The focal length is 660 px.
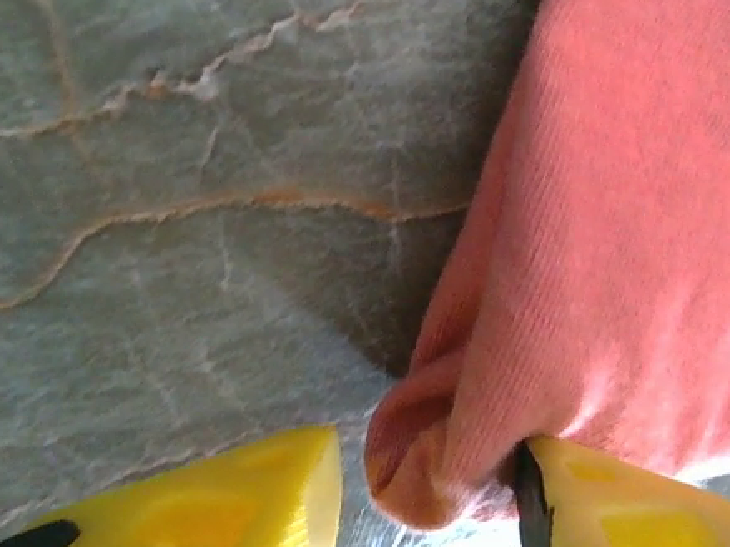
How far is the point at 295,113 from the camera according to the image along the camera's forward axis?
74mm

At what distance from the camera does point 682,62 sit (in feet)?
0.279

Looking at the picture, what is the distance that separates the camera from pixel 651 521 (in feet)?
0.230

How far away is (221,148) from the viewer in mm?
74

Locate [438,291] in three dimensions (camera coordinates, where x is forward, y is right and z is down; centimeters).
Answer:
(9.5, 1.1, 0.3)

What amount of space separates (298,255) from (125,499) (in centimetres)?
3.4

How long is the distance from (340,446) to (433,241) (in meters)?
0.040

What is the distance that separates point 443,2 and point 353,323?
0.046 metres

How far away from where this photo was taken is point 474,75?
0.079 metres

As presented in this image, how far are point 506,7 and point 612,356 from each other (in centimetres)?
5.6

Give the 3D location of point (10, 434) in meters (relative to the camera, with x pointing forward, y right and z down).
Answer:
(0.087, -0.044, 0.020)

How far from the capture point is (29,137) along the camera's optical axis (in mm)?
67

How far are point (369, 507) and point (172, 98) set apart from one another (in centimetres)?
8.4

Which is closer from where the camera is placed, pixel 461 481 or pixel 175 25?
pixel 175 25

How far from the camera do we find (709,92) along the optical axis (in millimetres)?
89

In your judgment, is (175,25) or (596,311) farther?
(596,311)

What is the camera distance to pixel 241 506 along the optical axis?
7.6 centimetres

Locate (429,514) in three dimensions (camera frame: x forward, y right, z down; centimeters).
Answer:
(10.3, 1.0, 3.7)

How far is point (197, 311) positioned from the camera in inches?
3.37

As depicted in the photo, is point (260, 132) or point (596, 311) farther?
point (596, 311)

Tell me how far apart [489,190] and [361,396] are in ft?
0.130
